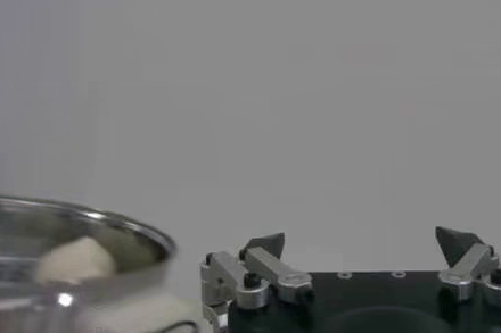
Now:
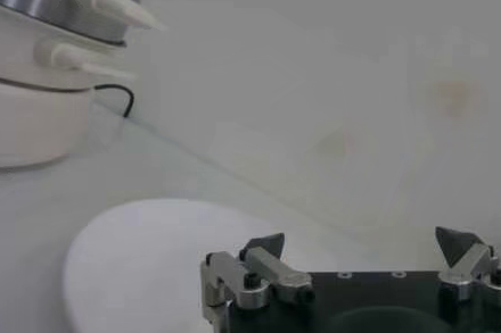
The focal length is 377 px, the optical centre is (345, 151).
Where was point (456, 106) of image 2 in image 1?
out of view
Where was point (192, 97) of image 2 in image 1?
hidden
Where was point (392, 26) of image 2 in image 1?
[454, 177]
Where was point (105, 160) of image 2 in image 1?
out of view
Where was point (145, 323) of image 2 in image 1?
out of view
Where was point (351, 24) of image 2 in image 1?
[406, 187]
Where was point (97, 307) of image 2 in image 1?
out of view
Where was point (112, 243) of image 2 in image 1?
out of view
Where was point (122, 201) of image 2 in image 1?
out of view
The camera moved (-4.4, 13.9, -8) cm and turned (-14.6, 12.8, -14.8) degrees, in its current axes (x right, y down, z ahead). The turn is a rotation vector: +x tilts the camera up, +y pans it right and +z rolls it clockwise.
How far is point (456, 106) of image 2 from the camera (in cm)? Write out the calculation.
Match in image 1: out of view, so can't triangulate
Depth by eye ≈ 68.9 cm
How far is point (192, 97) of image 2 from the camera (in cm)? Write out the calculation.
Match in image 1: hidden, so can't triangulate
Depth by eye ≈ 68.2 cm
